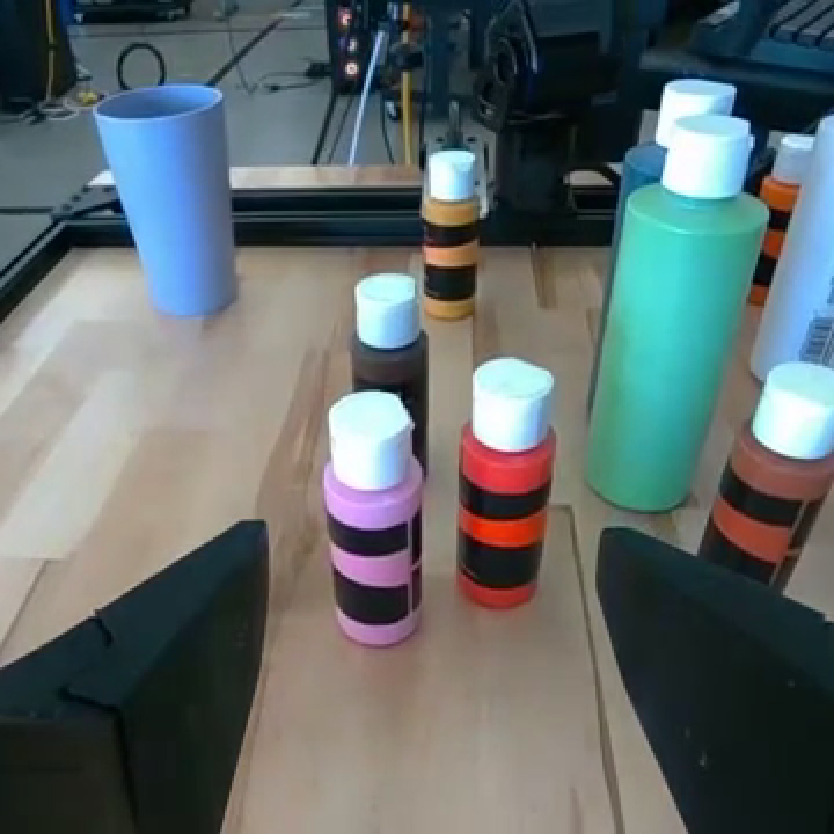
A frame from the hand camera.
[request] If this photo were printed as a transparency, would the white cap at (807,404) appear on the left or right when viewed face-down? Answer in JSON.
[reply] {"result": "left"}
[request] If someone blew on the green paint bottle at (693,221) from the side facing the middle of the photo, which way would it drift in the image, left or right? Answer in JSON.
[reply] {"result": "right"}
